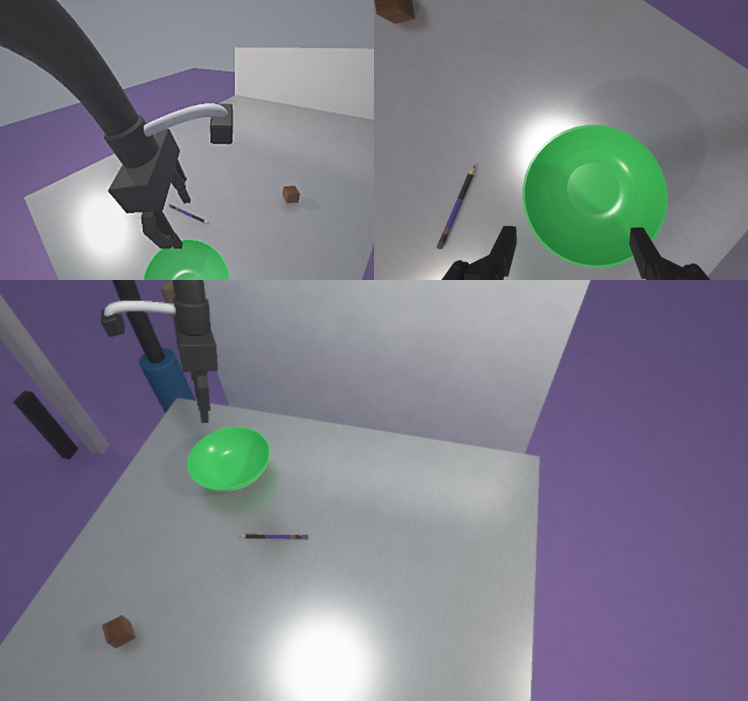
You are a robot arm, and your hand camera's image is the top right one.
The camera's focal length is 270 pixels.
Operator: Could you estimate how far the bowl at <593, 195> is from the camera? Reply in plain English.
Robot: The depth of the bowl at <593, 195> is 14 in.
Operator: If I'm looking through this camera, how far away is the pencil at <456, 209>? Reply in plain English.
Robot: The range from the camera to the pencil at <456, 209> is 15 in.
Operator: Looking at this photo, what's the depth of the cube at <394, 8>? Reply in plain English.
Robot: The depth of the cube at <394, 8> is 14 in.
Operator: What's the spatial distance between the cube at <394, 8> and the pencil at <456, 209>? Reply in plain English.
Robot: As the crow flies, the cube at <394, 8> to the pencil at <456, 209> is 11 in.
